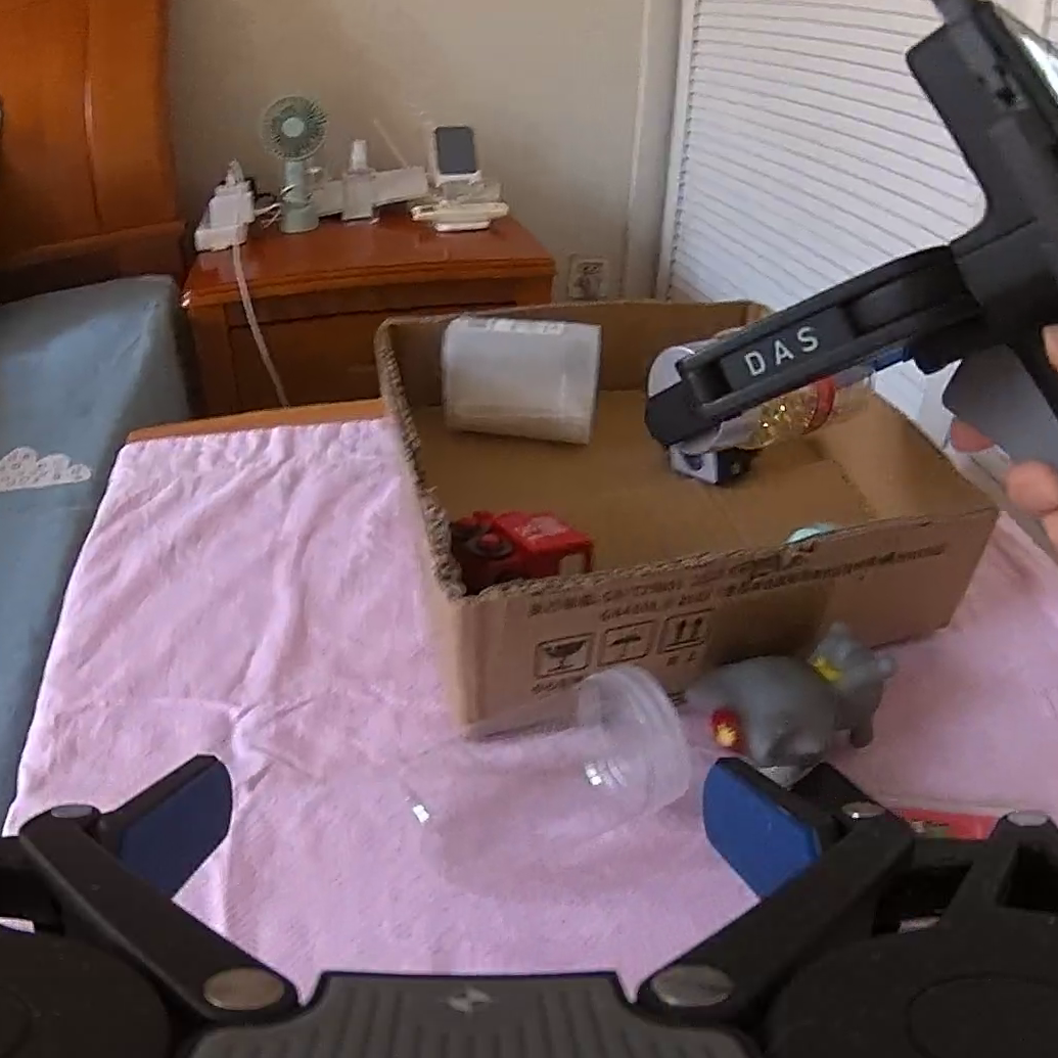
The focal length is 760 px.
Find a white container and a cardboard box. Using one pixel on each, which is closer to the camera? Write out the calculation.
White container: pixel (513, 375), depth: about 39.8 cm
Cardboard box: pixel (694, 583), depth: about 25.7 cm
Comparison: 25.7 < 39.8
Closer to the camera: cardboard box
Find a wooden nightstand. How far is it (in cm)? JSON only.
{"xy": [325, 287], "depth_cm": 87.3}
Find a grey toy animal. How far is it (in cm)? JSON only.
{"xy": [785, 711], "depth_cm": 24.8}
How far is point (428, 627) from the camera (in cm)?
33.3
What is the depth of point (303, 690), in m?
0.309
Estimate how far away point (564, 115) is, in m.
1.132
